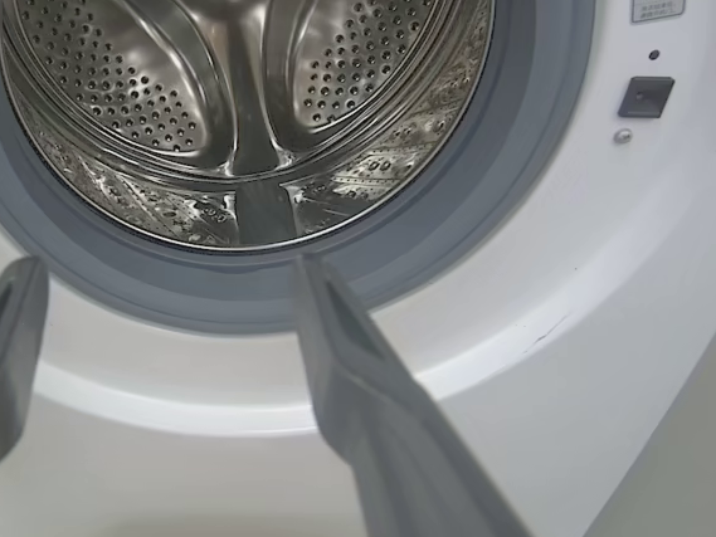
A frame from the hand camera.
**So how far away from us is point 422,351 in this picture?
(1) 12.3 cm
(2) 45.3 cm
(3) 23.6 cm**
(2)

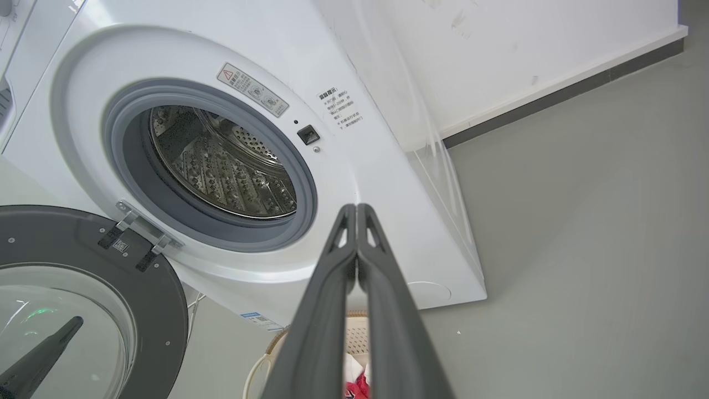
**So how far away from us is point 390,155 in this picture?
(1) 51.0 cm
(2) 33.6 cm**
(2)

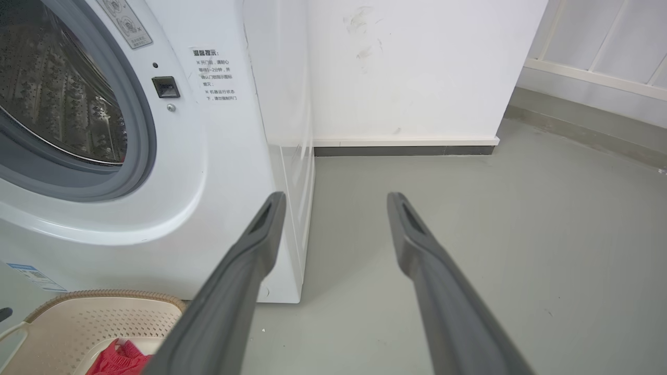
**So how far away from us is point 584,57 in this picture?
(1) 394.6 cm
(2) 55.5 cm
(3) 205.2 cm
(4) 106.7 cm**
(4)

